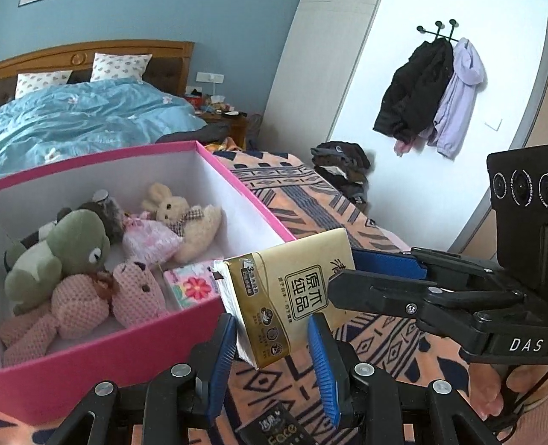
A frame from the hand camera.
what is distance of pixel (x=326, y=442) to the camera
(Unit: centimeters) Maybe 17.2 centimeters.
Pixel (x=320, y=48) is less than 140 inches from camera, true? yes
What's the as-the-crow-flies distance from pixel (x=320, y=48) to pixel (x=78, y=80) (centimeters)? Roughly 179.3 centimeters in a straight line.
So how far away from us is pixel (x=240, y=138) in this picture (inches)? Roughly 82.7 inches from the viewpoint.
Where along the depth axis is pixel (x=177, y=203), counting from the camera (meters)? Maybe 0.305 meters.
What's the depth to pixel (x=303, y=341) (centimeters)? Somewhere near 11.7 centimeters.
